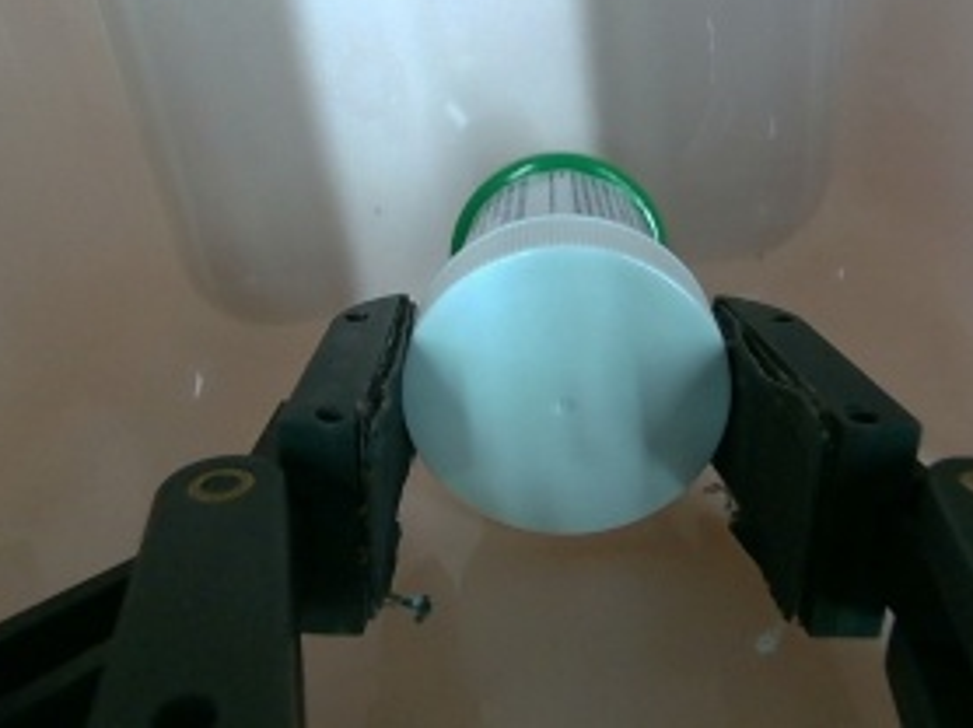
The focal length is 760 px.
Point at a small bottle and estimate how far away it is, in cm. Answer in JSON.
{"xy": [565, 376], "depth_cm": 7.7}
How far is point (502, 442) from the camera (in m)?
0.08
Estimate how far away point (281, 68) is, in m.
0.15
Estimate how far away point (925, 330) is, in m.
0.19
